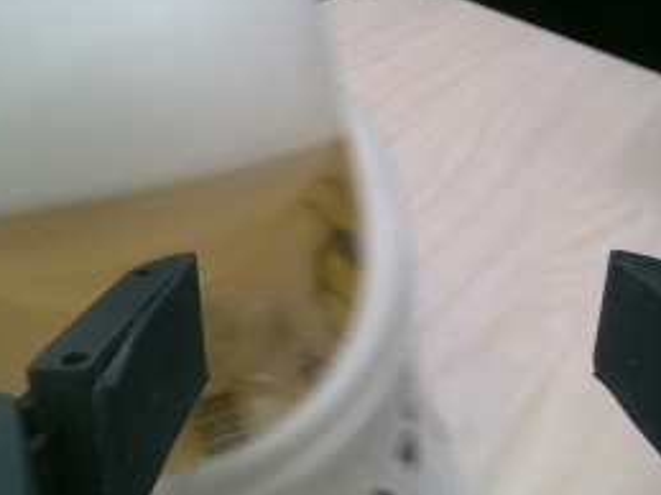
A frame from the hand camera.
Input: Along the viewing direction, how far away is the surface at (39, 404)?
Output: 0.064 m from the camera.
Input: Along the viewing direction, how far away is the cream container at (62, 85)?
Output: 0.086 m from the camera.
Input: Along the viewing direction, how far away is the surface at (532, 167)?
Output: 0.388 m from the camera.
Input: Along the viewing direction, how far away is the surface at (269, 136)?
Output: 0.105 m from the camera.
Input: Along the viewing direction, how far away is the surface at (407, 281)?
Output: 0.126 m from the camera.
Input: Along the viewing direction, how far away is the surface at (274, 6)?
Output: 0.100 m from the camera.
